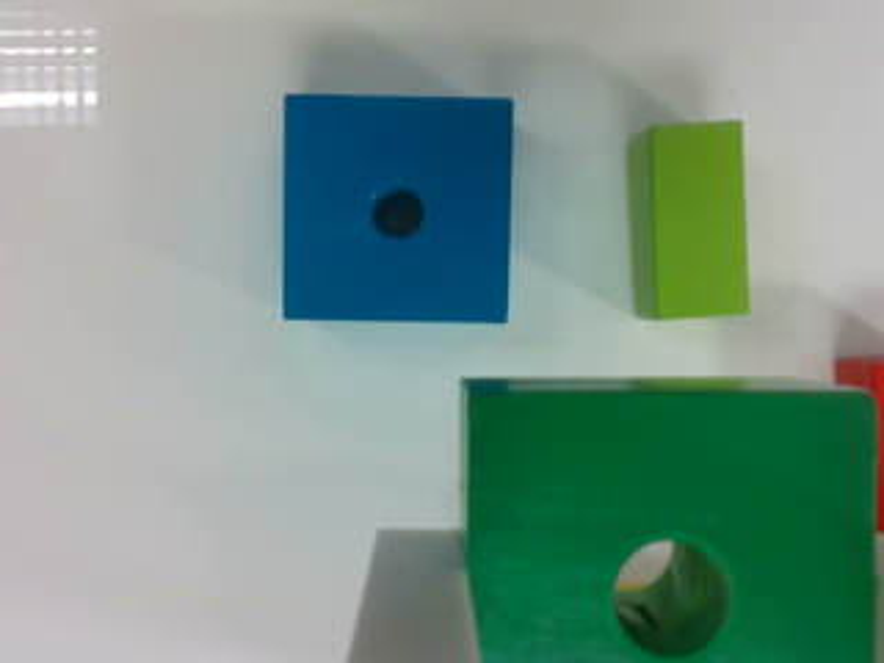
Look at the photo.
Prompt: Does the blue block at (401, 180) have a width below 9 cm? (yes/no)
Response: Yes

Prompt: is a 2 cm opening between the fingers wide enough for the green block at (686, 167)? (yes/no)
Response: No

Prompt: When the green block at (686, 167) is moved to the blue block at (401, 180), does it go right or left in the photo?
Response: Left

